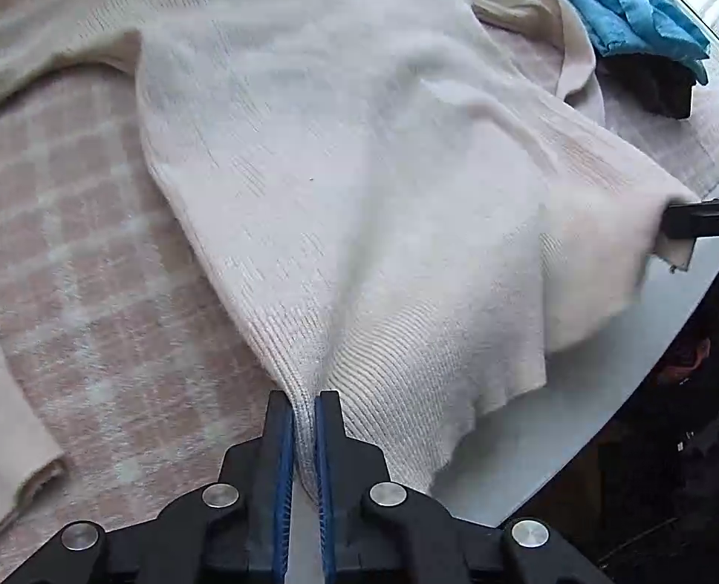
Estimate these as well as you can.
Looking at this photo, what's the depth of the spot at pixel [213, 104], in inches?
9.4

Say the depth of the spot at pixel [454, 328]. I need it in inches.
6.7

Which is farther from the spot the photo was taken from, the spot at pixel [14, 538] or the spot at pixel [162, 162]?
spot at pixel [162, 162]

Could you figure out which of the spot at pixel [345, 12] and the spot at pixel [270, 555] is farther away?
spot at pixel [345, 12]

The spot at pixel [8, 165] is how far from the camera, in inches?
8.0

